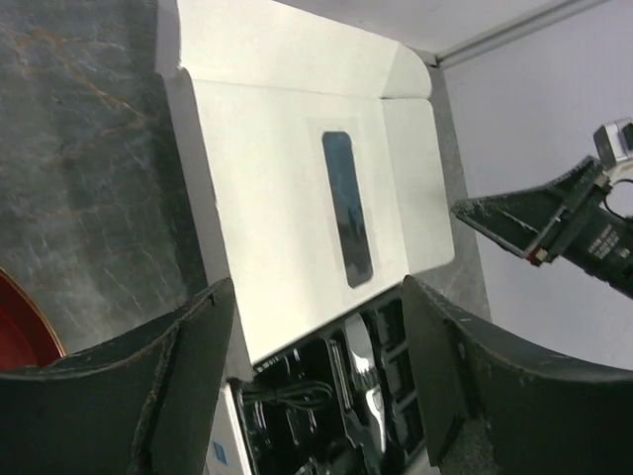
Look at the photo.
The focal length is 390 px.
Of pixel (x=362, y=437) and pixel (x=130, y=325), the one sitting further away is pixel (x=362, y=437).
Of pixel (x=186, y=75) and pixel (x=385, y=49), the one sitting further away is pixel (x=385, y=49).
Of pixel (x=42, y=137) and pixel (x=341, y=250), the one sitting further away is pixel (x=341, y=250).
From the viewpoint of this photo, pixel (x=376, y=163) is 41 cm away.
The vector from pixel (x=341, y=250) to pixel (x=186, y=75) has a length of 20 cm.
The direct distance between pixel (x=42, y=137) and pixel (x=130, y=325) works out to 14 cm.
